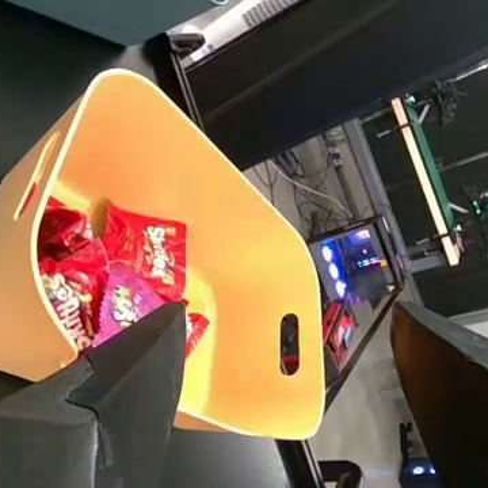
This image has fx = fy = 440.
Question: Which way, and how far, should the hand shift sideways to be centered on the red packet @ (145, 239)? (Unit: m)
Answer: Left: 0.093m

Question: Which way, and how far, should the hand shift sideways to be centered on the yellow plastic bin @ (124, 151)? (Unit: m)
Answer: Left: 0.104m

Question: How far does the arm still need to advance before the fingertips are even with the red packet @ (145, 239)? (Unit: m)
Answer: 0.243m

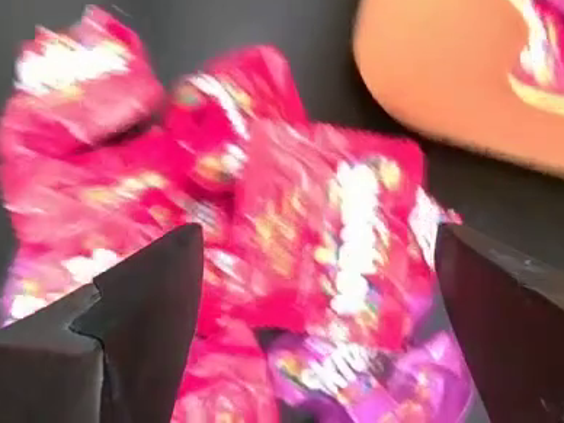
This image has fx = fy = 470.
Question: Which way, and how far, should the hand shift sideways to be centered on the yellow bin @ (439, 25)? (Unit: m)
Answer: Right: 0.039m

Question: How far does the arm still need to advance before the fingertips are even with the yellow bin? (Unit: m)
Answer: 0.053m

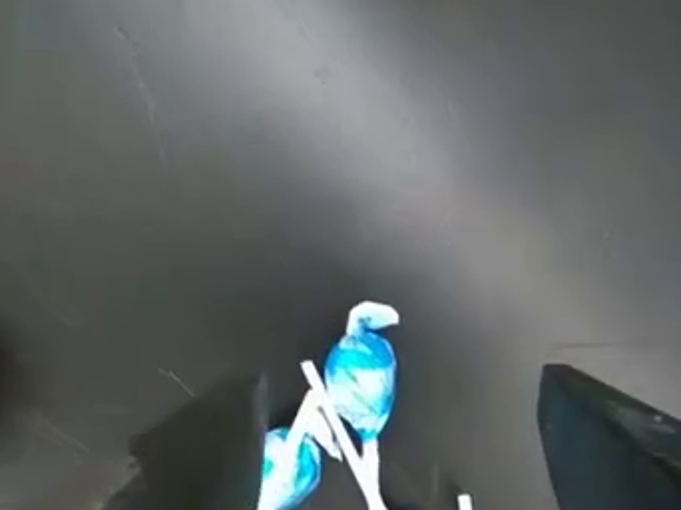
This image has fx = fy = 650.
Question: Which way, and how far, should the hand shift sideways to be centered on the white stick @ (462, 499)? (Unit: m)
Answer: Right: 0.024m

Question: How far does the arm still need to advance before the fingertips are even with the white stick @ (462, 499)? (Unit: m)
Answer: 0.050m

